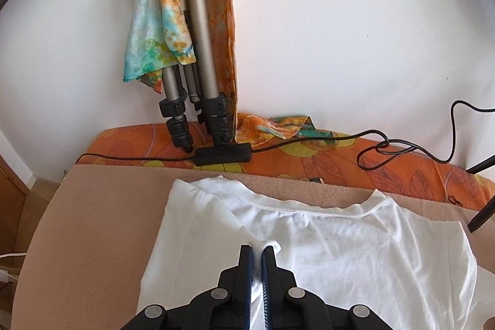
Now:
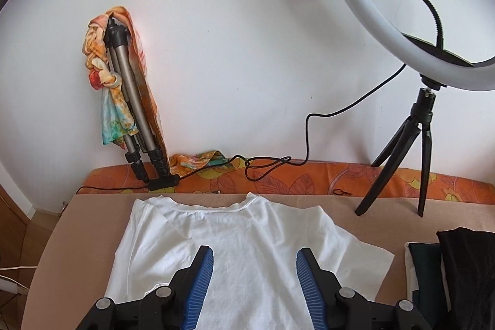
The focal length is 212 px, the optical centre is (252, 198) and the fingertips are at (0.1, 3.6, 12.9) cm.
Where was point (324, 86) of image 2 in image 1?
[464, 68]
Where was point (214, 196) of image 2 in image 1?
[317, 187]
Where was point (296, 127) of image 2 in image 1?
[420, 109]
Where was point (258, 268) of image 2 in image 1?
[398, 310]
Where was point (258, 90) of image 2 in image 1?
[395, 47]
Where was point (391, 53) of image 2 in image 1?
out of view
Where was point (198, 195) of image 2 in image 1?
[288, 182]
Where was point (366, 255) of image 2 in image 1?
[488, 285]
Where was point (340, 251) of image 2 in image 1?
[474, 281]
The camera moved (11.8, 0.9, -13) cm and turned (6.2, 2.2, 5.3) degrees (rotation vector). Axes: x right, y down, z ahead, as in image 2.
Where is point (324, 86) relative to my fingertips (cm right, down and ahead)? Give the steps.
Match in image 1: (464, 68)
Lens distortion: too large to triangulate
Depth ≈ 26.3 cm
Right of the camera ≈ 10.5 cm
Down from the camera ≈ -16.4 cm
Offset = (right, down, depth) − fingertips = (10.5, -16.4, 26.3) − (0.1, 3.6, 12.9) = (10.4, -20.0, 13.4) cm
Is that point where the fingertips would close? no
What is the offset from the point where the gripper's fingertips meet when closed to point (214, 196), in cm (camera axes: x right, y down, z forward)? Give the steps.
Match in image 1: (317, 187)
Lens distortion: small
Without the rotation = (317, 187) rotated by (-6.2, -2.2, -5.3) degrees = (308, 204)
Shift in x = 308 − 214 = 94 px
Pixels from centre = 308 − 252 = 56 px
Depth = (focal length × move right − pixels from centre × move ahead) / shift = (212 × 11.8 − 56 × (-13)) / 94 = (2501.6 − (-728)) / 94 = 3229.6 / 94 = 34.4 cm
Right of the camera = (x − centre x) × depth / focal length = (214 − 252) × 34.4 / 212 = -6.2 cm
Down from the camera = (y − centre y) × depth / focal length = (196 − 198) × 34.4 / 212 = -0.3 cm
Offset = (right, down, depth) − fingertips = (-6.2, -0.3, 34.4) − (0.1, 3.6, 12.9) = (-6.3, -3.9, 21.5) cm
Is that point where the fingertips would close? no
